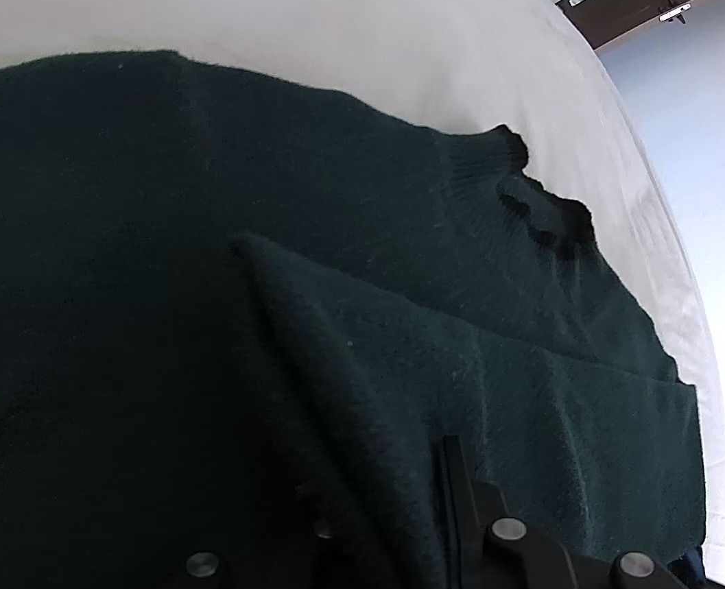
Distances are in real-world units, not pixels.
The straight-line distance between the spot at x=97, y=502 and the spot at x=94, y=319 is 0.042 m.
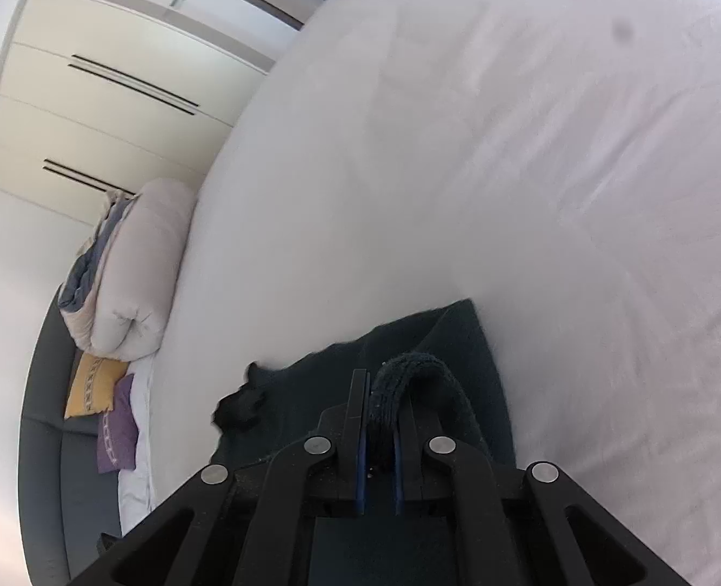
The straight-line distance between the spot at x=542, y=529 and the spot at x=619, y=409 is 0.065 m.
